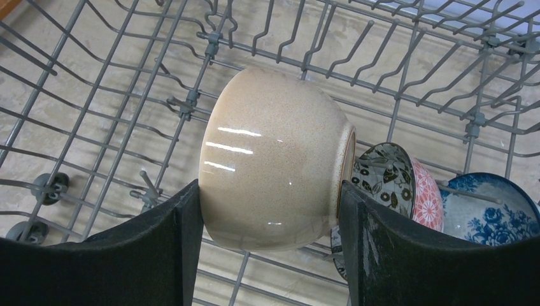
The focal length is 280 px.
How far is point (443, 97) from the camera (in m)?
0.339
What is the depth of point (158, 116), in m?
0.326
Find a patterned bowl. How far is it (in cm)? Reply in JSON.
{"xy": [395, 178], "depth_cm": 26.1}
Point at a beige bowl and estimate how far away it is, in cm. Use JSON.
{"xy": [273, 159], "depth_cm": 12.5}
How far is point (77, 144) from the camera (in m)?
0.315
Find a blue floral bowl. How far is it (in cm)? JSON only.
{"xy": [490, 210], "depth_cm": 25.1}
